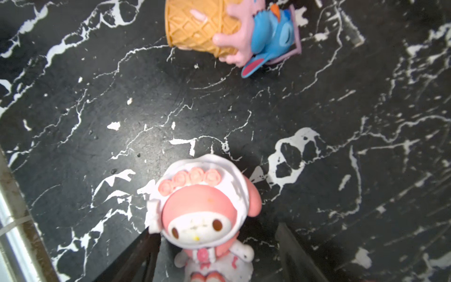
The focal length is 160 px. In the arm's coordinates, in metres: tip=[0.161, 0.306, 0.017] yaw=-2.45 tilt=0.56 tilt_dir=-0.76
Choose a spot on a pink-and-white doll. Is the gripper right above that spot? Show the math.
Pink-and-white doll: pixel (202, 214)
Spot straight below the gripper: (219, 232)
Error right in the picture ≈ -0.007 m
Error up in the picture ≈ 0.019 m
Picture right, in the arm's axes = (cos(yaw), sin(yaw)) = (cos(-2.45), sin(-2.45)) = (-0.770, -0.638)
Picture up, in the arm's axes = (-sin(yaw), cos(yaw)) = (0.638, -0.770)
Move = error right × picture right + error up × picture up = -0.007 × (-0.770, -0.638) + 0.019 × (0.638, -0.770) = (0.018, -0.010) m
New position = tip + move = (0.161, 0.306) + (0.018, -0.010) = (0.179, 0.296) m
Distance to move = √(0.018² + (-0.010)²) = 0.021 m
Lined up (within 0.02 m)? 0.021 ≥ 0.02, so no
